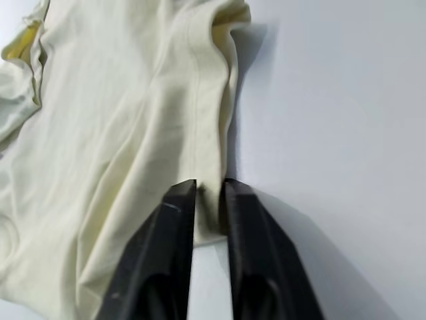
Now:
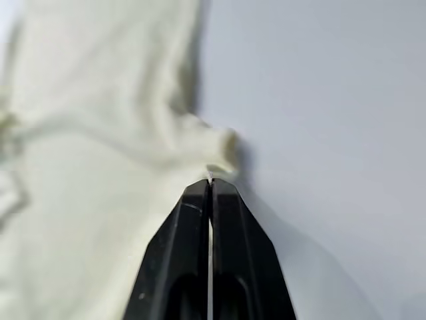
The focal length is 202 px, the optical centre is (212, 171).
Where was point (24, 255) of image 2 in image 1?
[105, 172]
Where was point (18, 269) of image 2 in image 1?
[99, 189]
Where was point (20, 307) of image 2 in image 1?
[107, 232]
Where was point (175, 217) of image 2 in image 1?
on the gripper
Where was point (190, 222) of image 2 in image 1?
on the gripper
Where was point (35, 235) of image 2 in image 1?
[114, 145]
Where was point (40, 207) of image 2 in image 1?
[115, 113]
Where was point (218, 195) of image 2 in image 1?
on the gripper
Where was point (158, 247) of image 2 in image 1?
on the gripper
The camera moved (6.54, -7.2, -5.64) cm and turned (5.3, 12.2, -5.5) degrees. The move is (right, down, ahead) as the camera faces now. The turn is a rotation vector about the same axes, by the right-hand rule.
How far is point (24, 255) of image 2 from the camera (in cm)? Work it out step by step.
Same point in image 1: (105, 172)
Lens distortion: small
Without the rotation = (105, 172) rotated by (-5.3, -12.2, 5.5) degrees = (41, 178)
Shift in y = 178 − 255 = -77 px
Pixels from centre = 178 − 171 = 7 px
Depth = (focal length × move down − pixels from centre × move ahead) ÷ shift = (202 × (-7.2) − 7 × (-5.64)) ÷ (-77) = (-1454.4 − (-39.48)) ÷ (-77) = -1414.92 ÷ (-77) = 18.4 cm
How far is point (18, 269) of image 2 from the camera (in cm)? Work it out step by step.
Same point in image 1: (99, 189)
Lens distortion: small
Without the rotation = (99, 189) rotated by (-5.3, -12.2, 5.5) degrees = (29, 197)
Shift in y = 197 − 269 = -72 px
Pixels from centre = 197 − 171 = 26 px
Depth = (focal length × move down − pixels from centre × move ahead) ÷ shift = (202 × (-7.2) − 26 × (-5.64)) ÷ (-72) = (-1454.4 − (-146.64)) ÷ (-72) = -1307.76 ÷ (-72) = 18.2 cm
